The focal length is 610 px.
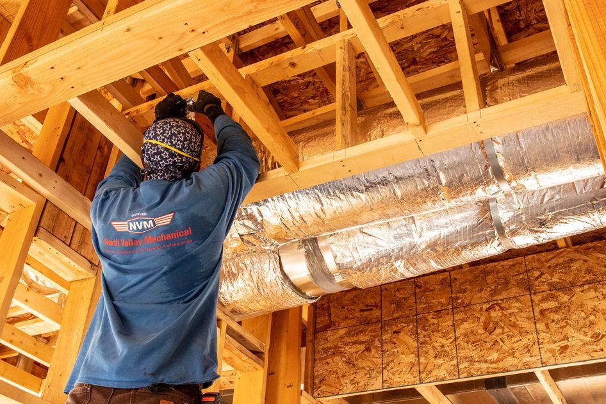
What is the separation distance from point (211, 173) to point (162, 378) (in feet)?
2.29

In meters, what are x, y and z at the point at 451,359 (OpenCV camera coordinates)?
(1.07, 1.14, 4.41)

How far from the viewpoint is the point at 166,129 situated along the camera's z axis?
7.14 ft

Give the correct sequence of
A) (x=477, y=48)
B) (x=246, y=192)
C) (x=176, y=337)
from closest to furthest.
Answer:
(x=176, y=337) → (x=246, y=192) → (x=477, y=48)

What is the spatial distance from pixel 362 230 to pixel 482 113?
53.5 inches

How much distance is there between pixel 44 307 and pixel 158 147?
2.09 metres

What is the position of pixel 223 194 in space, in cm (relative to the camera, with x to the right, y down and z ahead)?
(-28, -3, 212)

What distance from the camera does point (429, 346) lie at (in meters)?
4.55

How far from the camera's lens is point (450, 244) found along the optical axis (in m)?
3.35

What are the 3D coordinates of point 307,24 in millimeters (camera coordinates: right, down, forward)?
(24, -1032, 3538)

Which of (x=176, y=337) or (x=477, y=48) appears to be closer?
(x=176, y=337)

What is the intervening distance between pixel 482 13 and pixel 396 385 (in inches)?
105

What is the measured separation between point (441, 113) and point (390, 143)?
0.43m

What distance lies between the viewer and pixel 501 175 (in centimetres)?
273

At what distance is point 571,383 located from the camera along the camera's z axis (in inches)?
183

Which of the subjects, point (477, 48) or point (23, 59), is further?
point (477, 48)

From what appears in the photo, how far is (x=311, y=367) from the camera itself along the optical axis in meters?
4.85

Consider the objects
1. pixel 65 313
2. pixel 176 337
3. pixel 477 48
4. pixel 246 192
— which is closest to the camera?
pixel 176 337

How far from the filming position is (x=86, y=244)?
126 inches

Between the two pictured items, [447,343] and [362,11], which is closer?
[362,11]

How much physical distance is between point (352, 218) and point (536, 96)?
1.09m

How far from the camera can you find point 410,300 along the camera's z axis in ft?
15.8

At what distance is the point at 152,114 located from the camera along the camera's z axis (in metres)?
3.22
